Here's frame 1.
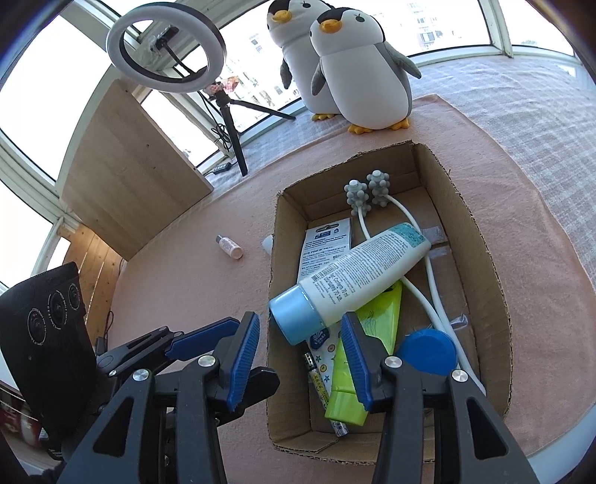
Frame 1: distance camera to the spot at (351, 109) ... 29 centimetres
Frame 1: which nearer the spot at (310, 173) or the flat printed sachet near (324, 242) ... the flat printed sachet near (324, 242)
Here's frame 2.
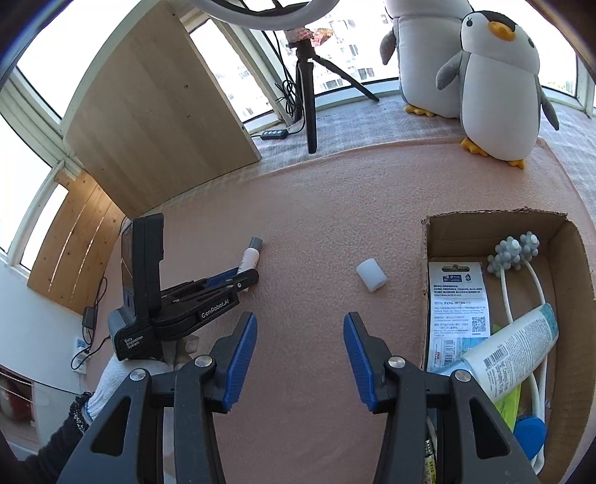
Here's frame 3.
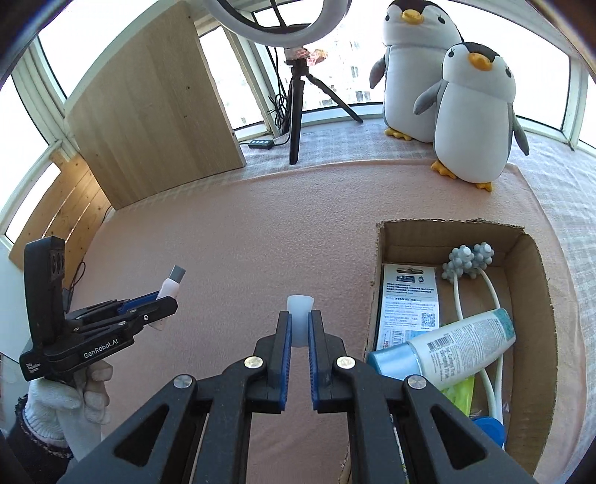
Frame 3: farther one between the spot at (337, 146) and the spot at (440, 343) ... the spot at (337, 146)
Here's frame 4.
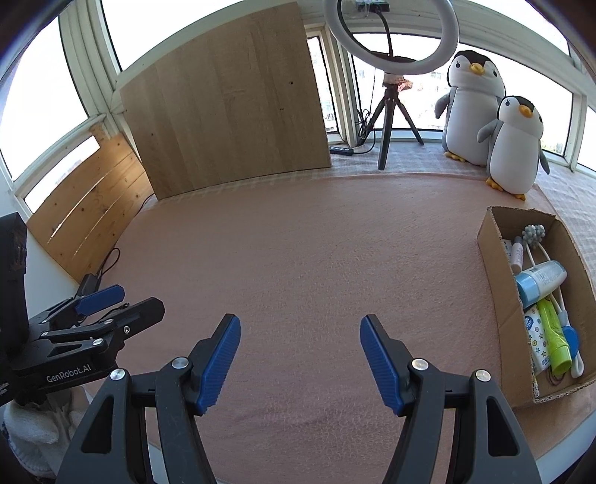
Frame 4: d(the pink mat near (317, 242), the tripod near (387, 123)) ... 31 centimetres
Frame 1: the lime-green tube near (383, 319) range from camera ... 16 centimetres
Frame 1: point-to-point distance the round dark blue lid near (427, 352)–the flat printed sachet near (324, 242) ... 15 centimetres
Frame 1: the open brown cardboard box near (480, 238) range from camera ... 12 centimetres
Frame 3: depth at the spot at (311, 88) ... 41 centimetres
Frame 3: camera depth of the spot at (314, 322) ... 10 centimetres
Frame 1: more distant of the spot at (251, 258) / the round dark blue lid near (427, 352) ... the spot at (251, 258)
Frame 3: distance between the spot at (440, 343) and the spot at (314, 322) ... 10 centimetres
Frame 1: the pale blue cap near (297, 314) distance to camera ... 17 centimetres
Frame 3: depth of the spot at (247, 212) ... 35 centimetres
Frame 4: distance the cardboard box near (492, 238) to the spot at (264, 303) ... 32 centimetres
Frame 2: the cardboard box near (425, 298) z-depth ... 13 centimetres
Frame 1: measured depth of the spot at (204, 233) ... 45 centimetres
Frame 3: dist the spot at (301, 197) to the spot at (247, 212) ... 9 centimetres
